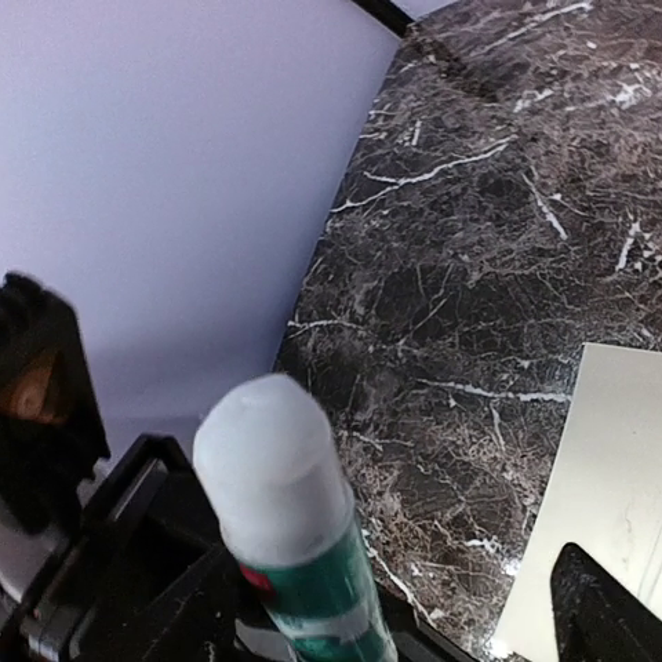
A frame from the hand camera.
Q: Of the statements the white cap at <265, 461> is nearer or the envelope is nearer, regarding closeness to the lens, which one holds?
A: the white cap is nearer
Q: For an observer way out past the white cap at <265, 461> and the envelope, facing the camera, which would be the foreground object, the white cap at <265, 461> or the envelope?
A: the envelope
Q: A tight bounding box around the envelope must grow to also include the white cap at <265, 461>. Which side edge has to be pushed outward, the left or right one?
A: left
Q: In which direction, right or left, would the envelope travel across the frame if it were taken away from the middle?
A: right
